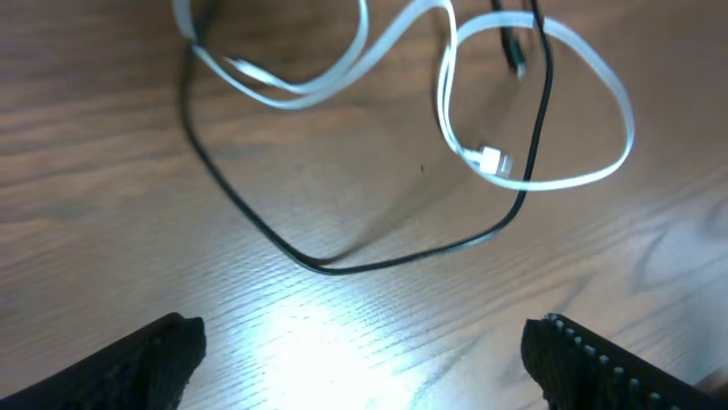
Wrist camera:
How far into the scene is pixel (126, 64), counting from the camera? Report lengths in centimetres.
Roughly 19.1 cm from the viewpoint.
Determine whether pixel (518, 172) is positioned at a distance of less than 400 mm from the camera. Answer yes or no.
Yes
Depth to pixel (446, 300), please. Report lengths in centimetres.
Roughly 26.3 cm.
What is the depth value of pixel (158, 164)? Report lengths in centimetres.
Estimated at 20.0 cm.
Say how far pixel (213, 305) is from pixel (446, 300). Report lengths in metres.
Around 0.155 m.
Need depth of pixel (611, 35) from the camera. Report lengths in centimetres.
The depth is 28.1 cm.
